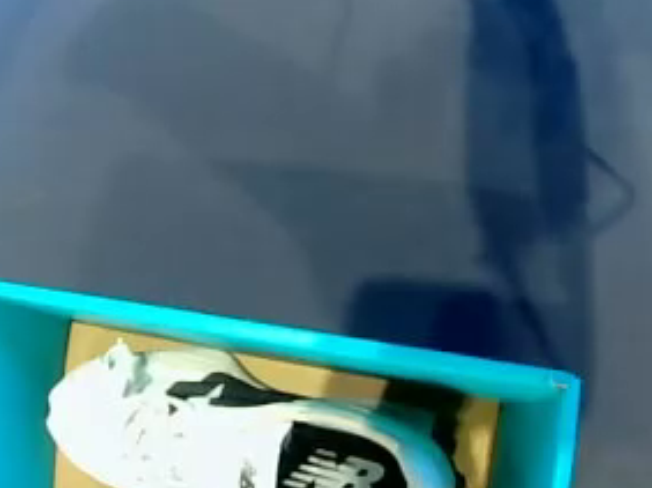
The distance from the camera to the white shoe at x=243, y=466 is 0.230 m.
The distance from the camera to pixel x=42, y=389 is 0.347 m.
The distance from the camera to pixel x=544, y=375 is 0.193 m.
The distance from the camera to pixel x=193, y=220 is 0.397 m.
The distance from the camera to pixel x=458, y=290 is 0.348 m.
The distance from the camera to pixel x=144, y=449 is 0.263 m.
